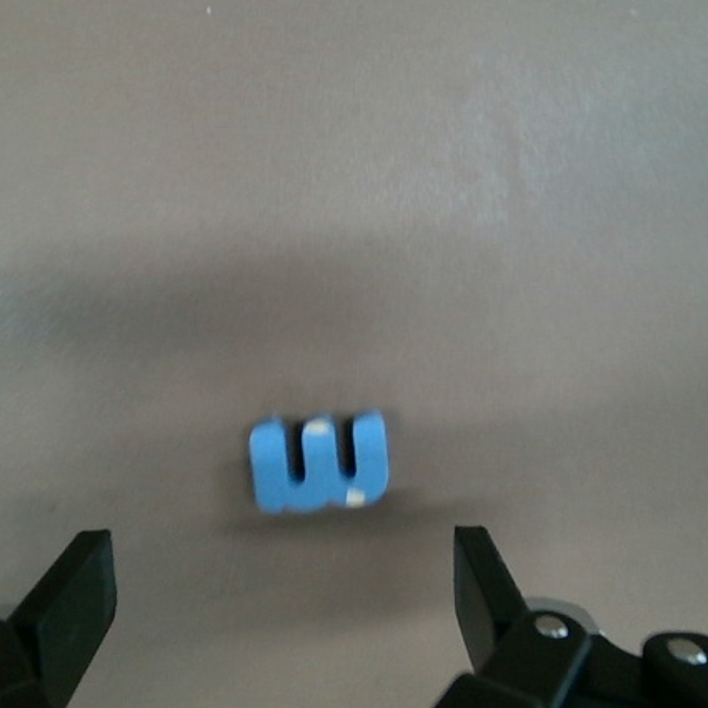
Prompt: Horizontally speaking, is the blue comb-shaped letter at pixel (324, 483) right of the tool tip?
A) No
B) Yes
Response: B) Yes

